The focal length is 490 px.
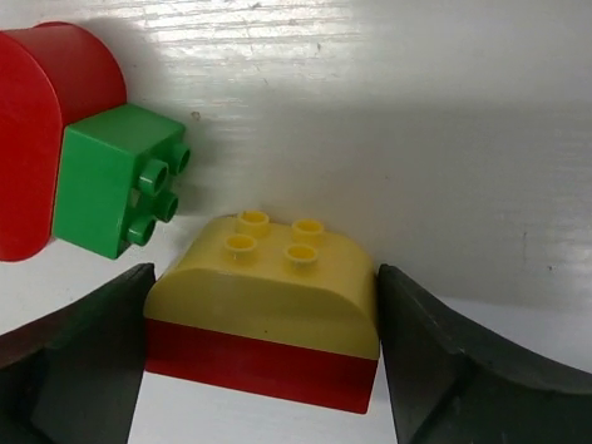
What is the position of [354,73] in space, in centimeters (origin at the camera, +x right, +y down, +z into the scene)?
(1.5, -3.9, 12.8)

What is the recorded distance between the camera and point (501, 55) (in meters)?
0.12

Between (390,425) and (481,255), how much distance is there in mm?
72

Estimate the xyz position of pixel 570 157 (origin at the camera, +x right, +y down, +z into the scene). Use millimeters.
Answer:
(71, -17, 127)

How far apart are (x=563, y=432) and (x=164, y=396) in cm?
16.2

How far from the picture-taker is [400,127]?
13.2 centimetres

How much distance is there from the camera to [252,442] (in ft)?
0.62

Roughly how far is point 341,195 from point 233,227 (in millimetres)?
32

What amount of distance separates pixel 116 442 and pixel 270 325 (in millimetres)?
44

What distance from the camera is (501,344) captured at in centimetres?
8.9

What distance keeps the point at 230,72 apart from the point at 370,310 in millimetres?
73

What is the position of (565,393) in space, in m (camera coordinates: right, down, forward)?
(0.026, 0.017, 0.049)

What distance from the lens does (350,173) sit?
13.9 centimetres

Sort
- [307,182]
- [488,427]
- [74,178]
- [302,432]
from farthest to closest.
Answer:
[302,432] > [307,182] > [74,178] > [488,427]

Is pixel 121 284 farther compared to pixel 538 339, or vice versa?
pixel 538 339

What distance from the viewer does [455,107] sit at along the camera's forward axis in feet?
0.42

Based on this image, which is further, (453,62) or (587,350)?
(587,350)

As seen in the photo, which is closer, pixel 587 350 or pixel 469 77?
pixel 469 77

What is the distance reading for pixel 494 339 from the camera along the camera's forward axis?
0.09 meters

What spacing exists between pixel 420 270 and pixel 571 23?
0.244 ft

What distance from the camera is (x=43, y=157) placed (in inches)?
4.60

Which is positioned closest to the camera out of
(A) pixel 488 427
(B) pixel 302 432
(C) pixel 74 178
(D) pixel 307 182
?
(A) pixel 488 427

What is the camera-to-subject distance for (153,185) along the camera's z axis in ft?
0.39
